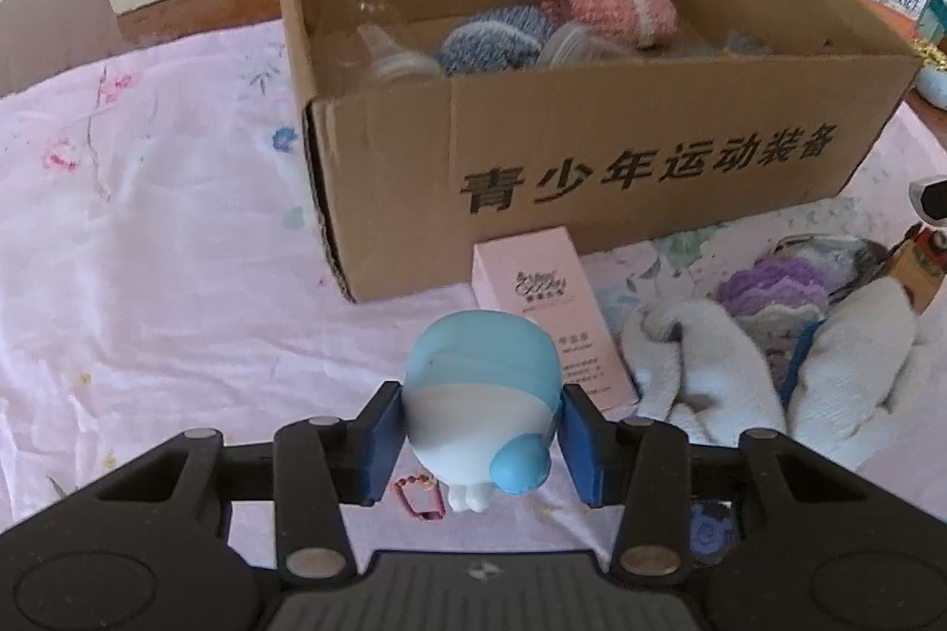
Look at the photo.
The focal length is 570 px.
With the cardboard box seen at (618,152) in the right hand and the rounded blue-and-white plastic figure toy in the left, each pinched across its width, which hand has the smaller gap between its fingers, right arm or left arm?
Left arm
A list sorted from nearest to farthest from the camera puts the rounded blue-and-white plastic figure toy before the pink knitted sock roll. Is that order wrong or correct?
Correct
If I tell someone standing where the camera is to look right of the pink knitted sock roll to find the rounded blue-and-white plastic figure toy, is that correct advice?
No
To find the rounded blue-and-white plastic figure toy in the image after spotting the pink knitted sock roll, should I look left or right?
Left
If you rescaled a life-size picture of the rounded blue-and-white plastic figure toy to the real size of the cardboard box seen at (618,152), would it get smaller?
No
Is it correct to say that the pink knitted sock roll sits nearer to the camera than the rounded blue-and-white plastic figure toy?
No
